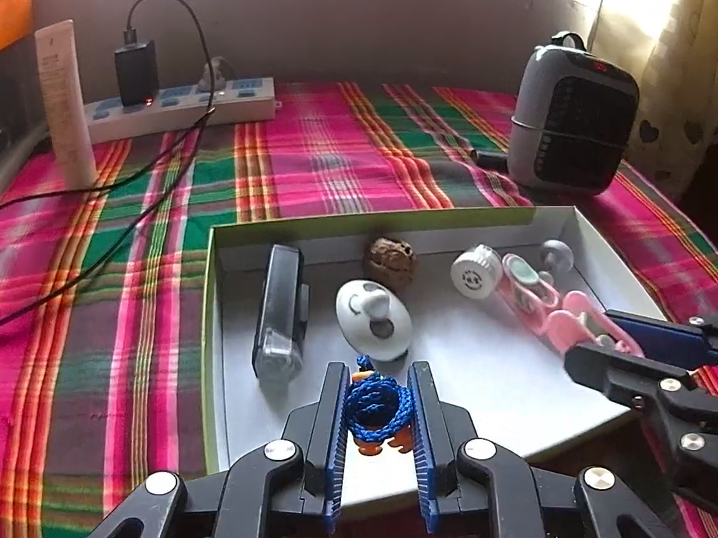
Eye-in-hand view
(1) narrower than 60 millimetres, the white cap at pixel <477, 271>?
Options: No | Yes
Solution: Yes
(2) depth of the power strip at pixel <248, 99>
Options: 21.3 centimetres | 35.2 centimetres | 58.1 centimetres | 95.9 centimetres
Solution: 35.2 centimetres
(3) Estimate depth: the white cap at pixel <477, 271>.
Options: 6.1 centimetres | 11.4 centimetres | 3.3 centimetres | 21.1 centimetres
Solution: 21.1 centimetres
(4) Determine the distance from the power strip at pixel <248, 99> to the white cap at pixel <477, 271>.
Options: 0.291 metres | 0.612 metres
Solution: 0.291 metres
